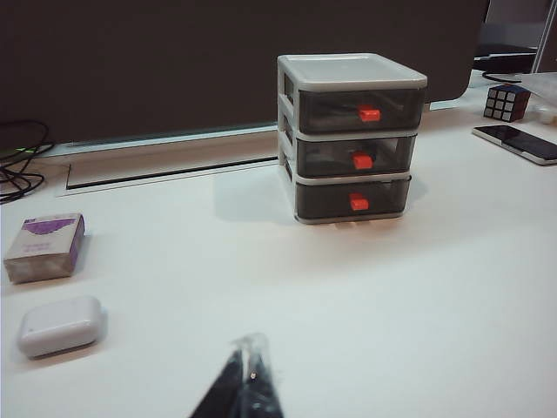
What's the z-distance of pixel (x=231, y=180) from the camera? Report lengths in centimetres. Approx. 55.5 cm
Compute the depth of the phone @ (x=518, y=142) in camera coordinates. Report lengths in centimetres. Approx. 66.3 cm
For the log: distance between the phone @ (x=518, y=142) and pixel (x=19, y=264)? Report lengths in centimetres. Approx. 71.6 cm
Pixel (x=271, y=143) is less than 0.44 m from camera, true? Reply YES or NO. NO
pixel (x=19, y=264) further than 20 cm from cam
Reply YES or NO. YES
